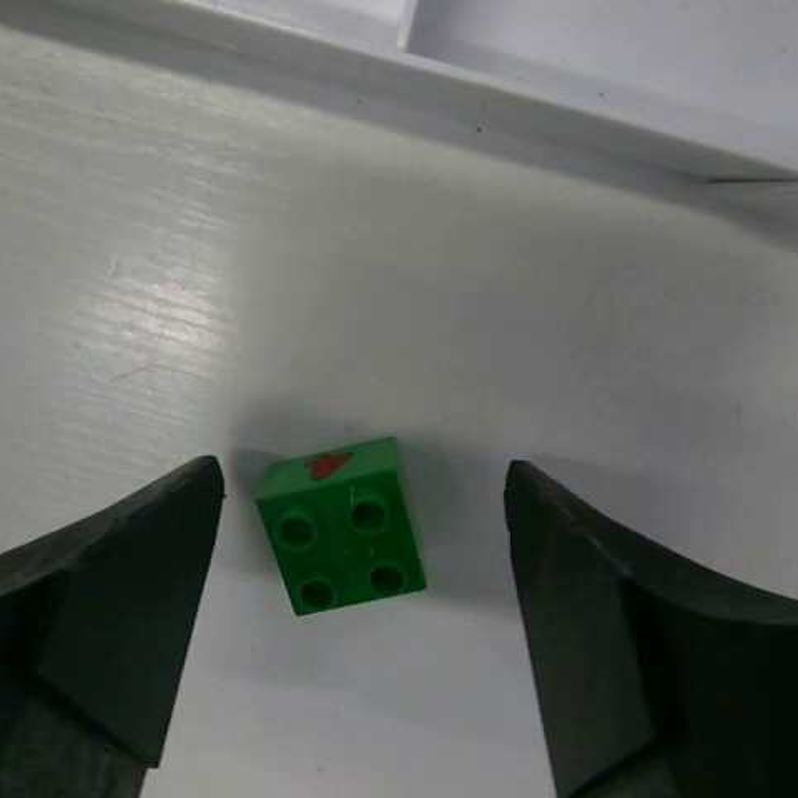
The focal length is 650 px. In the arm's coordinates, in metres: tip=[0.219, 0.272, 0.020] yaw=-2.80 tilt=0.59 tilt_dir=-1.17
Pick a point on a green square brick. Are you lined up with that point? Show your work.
Green square brick: pixel (334, 516)
Where the gripper would land: (361, 476)
Gap right in the image ≈ -0.005 m
Gap up in the image ≈ -0.005 m
Image right, in the arm's axes = (cos(yaw), sin(yaw)) = (cos(-2.80), sin(-2.80)) = (-0.942, -0.335)
Image up, in the arm's axes = (-sin(yaw), cos(yaw)) = (0.335, -0.942)
Move = gap right · image right + gap up · image up = -0.005 · (-0.942, -0.335) + (-0.005) · (0.335, -0.942) = (0.003, 0.006) m
New position = tip + move = (0.219, 0.272) + (0.003, 0.006) = (0.222, 0.278) m
Distance to move = √(0.003² + 0.006²) = 0.007 m
Lined up (within 0.02 m)? 0.007 < 0.02, so yes
